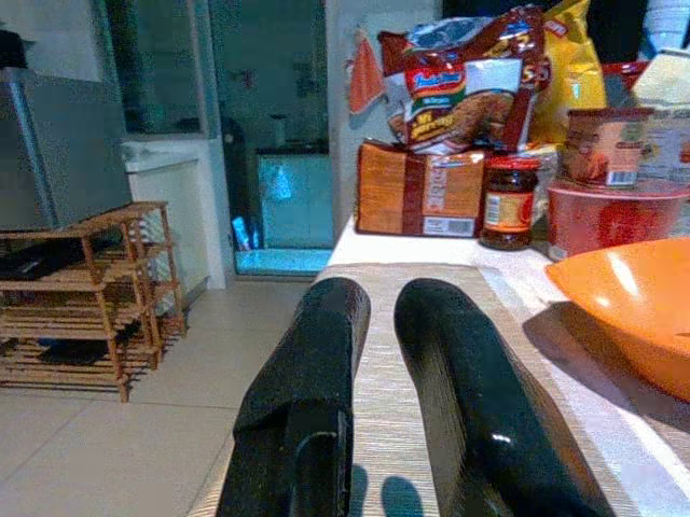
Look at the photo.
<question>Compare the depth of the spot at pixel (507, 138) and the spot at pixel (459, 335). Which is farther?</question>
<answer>The spot at pixel (507, 138) is the farther one.</answer>
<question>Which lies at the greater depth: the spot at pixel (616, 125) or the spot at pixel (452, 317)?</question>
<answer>Looks like the spot at pixel (616, 125).</answer>
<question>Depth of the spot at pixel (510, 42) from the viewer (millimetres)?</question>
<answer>Around 518 mm.</answer>
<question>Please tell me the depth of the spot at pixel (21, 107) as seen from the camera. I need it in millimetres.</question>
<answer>1150 mm or so.</answer>
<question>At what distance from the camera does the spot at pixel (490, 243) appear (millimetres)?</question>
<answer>Maybe 541 mm.</answer>
